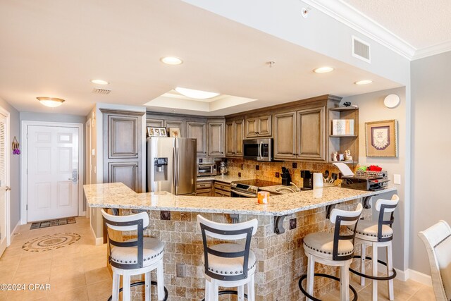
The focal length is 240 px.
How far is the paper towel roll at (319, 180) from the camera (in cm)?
312.5
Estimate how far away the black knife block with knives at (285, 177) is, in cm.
423.0
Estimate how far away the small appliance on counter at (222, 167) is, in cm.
569.9
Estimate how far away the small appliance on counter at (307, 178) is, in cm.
388.7
